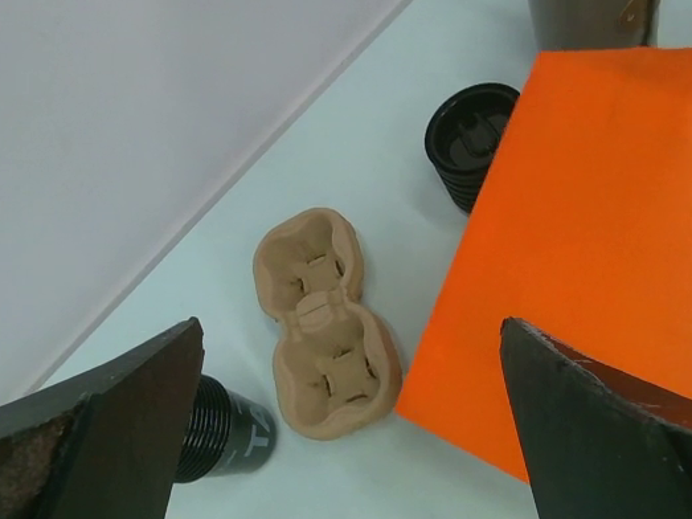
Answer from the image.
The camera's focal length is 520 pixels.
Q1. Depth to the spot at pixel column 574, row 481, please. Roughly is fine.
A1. 10 centimetres

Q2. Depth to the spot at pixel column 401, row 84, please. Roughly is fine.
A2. 61 centimetres

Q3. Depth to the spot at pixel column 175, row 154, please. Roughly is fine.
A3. 63 centimetres

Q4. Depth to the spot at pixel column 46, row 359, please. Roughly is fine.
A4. 70 centimetres

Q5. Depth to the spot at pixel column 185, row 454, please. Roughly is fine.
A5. 38 centimetres

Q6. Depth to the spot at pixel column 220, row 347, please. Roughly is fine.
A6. 57 centimetres

